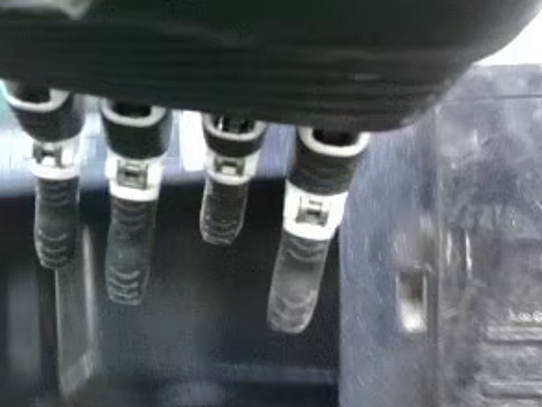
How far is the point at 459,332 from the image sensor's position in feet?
0.688

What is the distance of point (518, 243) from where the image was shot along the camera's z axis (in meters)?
0.205

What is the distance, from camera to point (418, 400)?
0.783 feet

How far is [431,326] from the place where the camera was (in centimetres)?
21.8

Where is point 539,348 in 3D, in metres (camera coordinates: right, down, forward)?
(0.086, 0.044, 0.203)

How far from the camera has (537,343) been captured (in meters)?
0.203

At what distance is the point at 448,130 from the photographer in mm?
210

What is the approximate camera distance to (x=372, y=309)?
242 mm

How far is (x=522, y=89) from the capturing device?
8.00 inches

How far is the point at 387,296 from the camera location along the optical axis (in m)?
0.241
